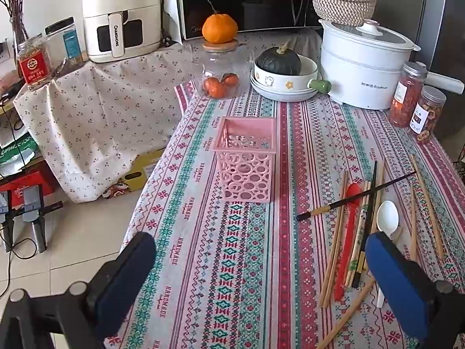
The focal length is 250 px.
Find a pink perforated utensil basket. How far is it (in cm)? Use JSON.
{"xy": [235, 154], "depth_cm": 29.7}
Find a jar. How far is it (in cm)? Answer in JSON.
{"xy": [414, 73], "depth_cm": 41.9}
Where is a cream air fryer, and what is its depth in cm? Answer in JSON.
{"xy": [122, 21], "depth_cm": 46.4}
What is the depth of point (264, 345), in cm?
20.9
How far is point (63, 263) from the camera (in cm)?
53.3
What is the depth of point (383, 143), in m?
0.464
